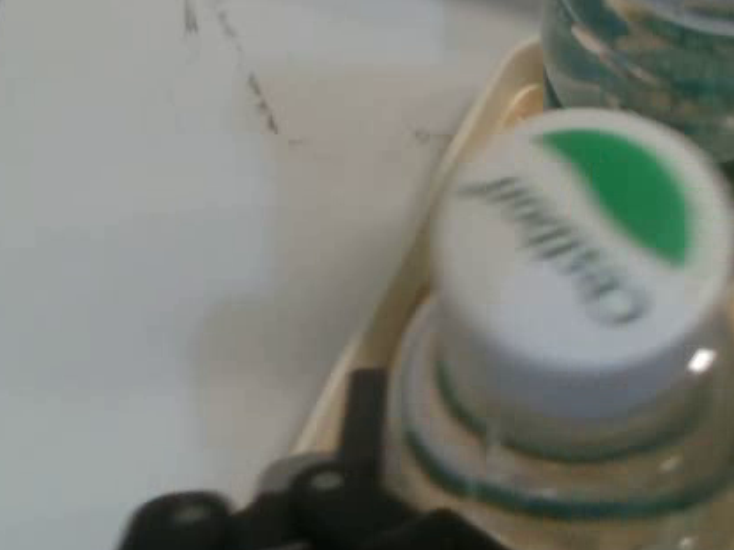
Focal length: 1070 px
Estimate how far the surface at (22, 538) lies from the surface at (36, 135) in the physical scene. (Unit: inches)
5.4 in.
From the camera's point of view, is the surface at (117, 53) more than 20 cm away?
Yes.
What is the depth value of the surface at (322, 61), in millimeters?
371 mm.
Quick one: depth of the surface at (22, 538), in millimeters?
307 mm.
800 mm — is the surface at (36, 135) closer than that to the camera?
Yes.
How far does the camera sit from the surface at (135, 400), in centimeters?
32.2 cm.
